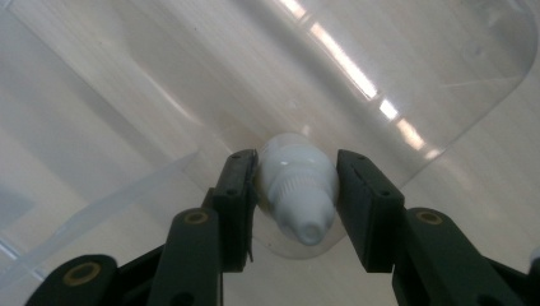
Which is at a greater distance from the camera, the small white bottle near (297, 188) or point (203, 92)? The farther one is point (203, 92).
i need the depth for point (94, 213)
(in cm) Somewhere near 16.8 centimeters.
What's the depth to point (429, 43) (cm)? I'd say 13.6 centimeters.
Looking at this photo, is point (234, 101) farther from the camera than point (94, 276)? True or false? true
Need depth of point (349, 15) from the camera. (in cm) Point (349, 15) sits about 13.6 centimeters away.
